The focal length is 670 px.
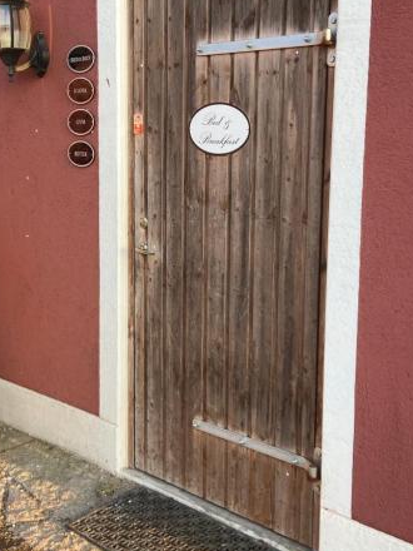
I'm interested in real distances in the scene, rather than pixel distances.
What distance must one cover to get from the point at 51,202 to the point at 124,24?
3.55ft

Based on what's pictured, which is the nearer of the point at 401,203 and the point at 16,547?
the point at 401,203

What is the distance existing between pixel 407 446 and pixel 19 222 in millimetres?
2490

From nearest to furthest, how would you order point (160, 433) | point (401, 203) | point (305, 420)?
point (401, 203) < point (305, 420) < point (160, 433)

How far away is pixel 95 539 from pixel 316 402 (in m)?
1.18

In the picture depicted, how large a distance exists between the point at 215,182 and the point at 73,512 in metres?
1.75

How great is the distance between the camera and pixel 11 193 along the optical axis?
3.96 metres

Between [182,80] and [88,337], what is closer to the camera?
[182,80]

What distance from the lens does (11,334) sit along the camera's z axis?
4139 mm

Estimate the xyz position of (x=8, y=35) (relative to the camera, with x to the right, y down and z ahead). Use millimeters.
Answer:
(-1052, -1271, 3423)

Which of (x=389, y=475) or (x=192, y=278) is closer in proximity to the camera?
(x=389, y=475)

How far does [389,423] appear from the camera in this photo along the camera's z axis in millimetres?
2679

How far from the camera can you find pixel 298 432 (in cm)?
302

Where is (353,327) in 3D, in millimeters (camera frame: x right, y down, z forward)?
(576, 200, 2695)

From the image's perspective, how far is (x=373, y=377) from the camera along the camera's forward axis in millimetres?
2689

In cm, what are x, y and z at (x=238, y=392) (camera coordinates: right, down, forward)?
(15, 54, 319)

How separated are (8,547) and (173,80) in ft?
7.43

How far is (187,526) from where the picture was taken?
325cm

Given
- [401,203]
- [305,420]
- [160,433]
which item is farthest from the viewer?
[160,433]

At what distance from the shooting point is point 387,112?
2.49m

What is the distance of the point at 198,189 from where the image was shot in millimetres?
3156

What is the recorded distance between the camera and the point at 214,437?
331 centimetres

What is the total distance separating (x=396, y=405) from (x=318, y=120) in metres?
1.16
